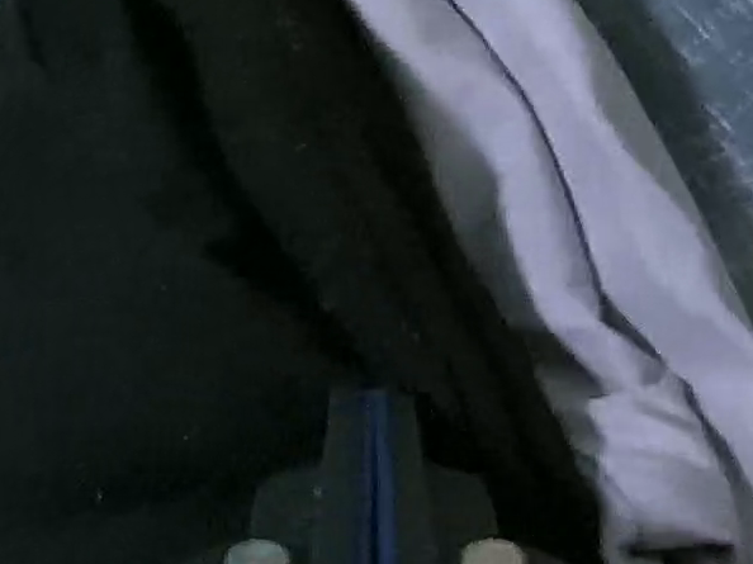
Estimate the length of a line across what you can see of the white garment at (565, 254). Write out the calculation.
True size ~ 3.8 cm
Edge pixels: (493, 293), (687, 191)
Size in pixels = sqrt((687 - 493)**2 + (293 - 191)**2) = 219 px
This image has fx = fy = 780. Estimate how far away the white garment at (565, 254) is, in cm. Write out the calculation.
Distance from the camera = focal length * true size / size in pixels = 780 * 3.8 / 219 = 13.5 cm
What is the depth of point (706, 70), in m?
0.167
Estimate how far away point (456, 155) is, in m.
0.148
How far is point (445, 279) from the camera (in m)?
0.130
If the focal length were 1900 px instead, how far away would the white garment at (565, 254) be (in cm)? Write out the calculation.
Distance from the camera = focal length * true size / size in pixels = 1900 * 3.8 / 219 = 33.0 cm
